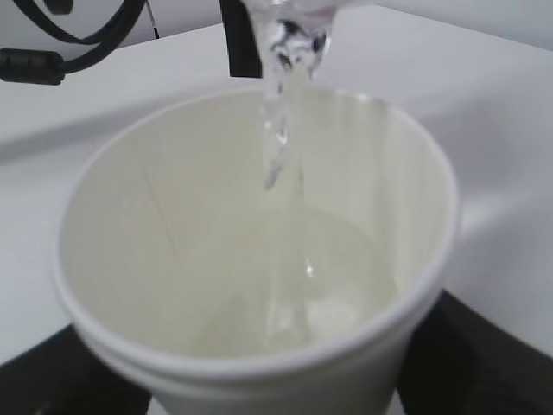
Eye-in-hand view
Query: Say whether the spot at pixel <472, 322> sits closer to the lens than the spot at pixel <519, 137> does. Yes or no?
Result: Yes.
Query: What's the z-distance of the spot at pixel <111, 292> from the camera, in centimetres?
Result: About 8.6 cm.
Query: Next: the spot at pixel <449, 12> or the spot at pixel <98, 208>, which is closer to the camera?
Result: The spot at pixel <98, 208>.
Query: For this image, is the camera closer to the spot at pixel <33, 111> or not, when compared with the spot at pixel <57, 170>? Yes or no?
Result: No.
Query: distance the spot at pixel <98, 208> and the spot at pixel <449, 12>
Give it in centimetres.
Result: About 55.4 cm.
